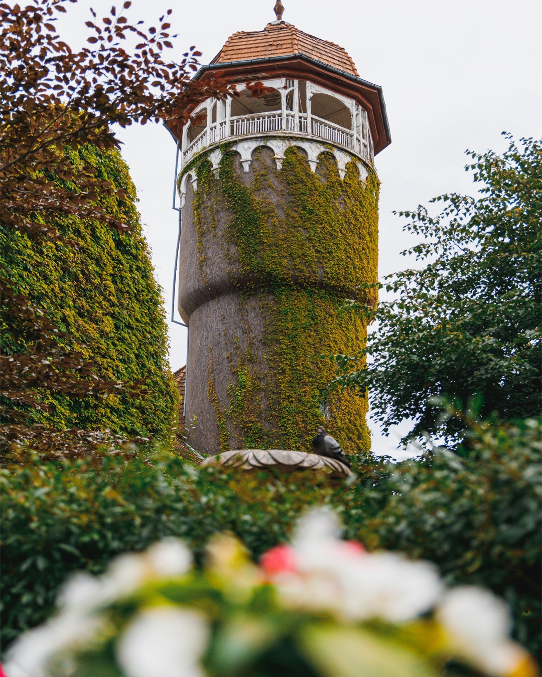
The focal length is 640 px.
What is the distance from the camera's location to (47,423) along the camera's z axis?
25.8 feet

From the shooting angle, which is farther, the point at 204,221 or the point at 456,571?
the point at 204,221

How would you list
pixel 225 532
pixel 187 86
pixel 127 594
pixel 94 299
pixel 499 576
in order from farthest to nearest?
pixel 94 299 → pixel 187 86 → pixel 225 532 → pixel 499 576 → pixel 127 594

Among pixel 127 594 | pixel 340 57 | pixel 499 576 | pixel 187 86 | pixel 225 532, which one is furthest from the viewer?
pixel 340 57

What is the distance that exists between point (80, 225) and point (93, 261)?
1.96 ft

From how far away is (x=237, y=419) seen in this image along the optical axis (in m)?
11.7

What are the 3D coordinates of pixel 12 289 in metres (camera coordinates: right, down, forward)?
(-2.50, -0.48, 6.15)

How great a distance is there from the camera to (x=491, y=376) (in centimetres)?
802

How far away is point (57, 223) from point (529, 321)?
688 cm

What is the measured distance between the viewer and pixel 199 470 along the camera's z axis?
3732 mm

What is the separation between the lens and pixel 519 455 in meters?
2.28

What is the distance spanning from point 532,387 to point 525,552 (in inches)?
260

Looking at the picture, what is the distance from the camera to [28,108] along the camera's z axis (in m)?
5.39

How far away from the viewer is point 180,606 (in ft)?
3.84

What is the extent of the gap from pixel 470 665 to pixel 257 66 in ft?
45.4

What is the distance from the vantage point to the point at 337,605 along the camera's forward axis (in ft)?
3.90

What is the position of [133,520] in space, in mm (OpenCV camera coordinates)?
(-624, 826, 2877)

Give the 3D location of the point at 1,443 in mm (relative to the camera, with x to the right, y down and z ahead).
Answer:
(-2355, 918, 5547)

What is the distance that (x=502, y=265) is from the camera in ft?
30.6

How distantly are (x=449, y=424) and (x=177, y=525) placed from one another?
641cm

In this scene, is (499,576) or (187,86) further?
(187,86)

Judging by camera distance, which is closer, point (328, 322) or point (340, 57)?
point (328, 322)

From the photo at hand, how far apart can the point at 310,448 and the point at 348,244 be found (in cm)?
418
